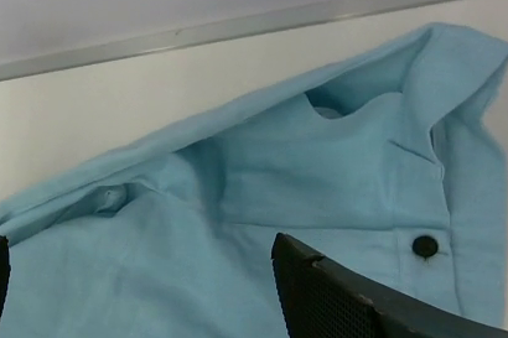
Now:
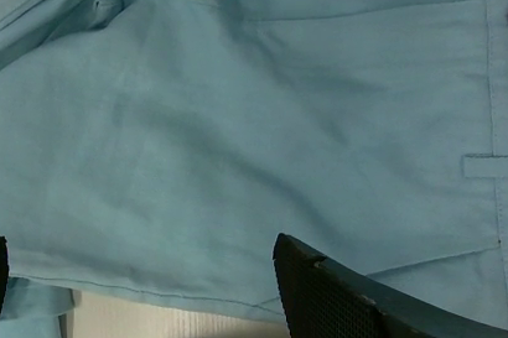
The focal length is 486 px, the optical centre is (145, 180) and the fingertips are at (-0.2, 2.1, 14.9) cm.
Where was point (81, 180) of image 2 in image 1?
out of view
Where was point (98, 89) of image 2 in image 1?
[104, 263]
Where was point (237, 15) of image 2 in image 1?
[218, 217]
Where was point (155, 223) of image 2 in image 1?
out of view
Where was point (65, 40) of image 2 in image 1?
[80, 221]
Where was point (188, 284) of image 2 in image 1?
out of view
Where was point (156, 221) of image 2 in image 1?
out of view
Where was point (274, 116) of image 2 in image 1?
[243, 299]
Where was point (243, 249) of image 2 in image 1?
out of view
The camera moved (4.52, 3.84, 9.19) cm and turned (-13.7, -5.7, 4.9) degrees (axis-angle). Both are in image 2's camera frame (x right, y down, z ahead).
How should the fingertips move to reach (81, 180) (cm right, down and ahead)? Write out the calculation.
Same point in image 1: out of view, so can't triangulate
Depth by eye ~ 38.7 cm
Right of the camera = (x - centre x) * depth / focal length = (81 - 145) * 38.7 / 486 = -5.1 cm
Down from the camera = (y - centre y) * depth / focal length = (180 - 180) * 38.7 / 486 = 0.0 cm
Offset = (right, down, depth) - fingertips = (-5.1, 0.0, 38.7) - (-0.2, 2.1, 14.9) = (-4.9, -2.1, 23.8) cm
Between the fingers? no
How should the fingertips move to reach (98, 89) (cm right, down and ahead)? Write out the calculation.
Same point in image 1: (104, 263)
Lens distortion: small
Corrected for the turn = (104, 263) rotated by (13.7, 5.7, -4.9) degrees = (155, 147)
Parallax in y = 147 - 89 = 58 px
Pixels from centre = 147 - 180 = -33 px
Depth = (focal length * move down - pixels from centre * move ahead) / parallax = (486 * 3.84 - (-33) * 9.19) / 58 = (1866.24 - (-303.27)) / 58 = 2169.51 / 58 = 37.4 cm
Right of the camera = (x - centre x) * depth / focal length = (98 - 145) * 37.4 / 486 = -3.6 cm
Down from the camera = (y - centre y) * depth / focal length = (89 - 180) * 37.4 / 486 = -7.0 cm
Offset = (right, down, depth) - fingertips = (-3.6, -7.0, 37.4) - (-0.2, 2.1, 14.9) = (-3.4, -9.1, 22.5) cm
Between the fingers? no
